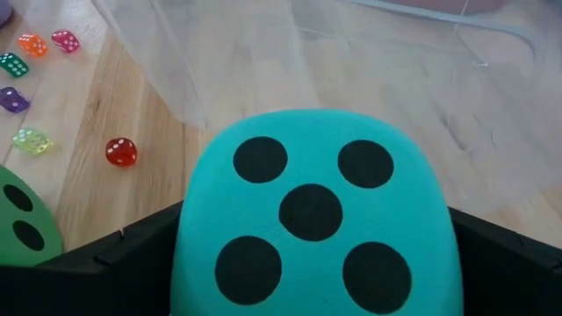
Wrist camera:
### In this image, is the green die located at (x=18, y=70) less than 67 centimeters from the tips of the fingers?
yes

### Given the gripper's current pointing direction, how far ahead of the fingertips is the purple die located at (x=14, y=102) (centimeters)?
11.5

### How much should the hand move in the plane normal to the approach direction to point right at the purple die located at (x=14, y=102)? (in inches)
left: 8.2, up: 0.8

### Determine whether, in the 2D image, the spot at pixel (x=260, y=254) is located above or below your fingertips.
below

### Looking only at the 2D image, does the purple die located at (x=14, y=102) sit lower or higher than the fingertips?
higher

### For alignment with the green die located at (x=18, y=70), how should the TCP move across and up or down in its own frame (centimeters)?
left: 22.8, up: 4.2

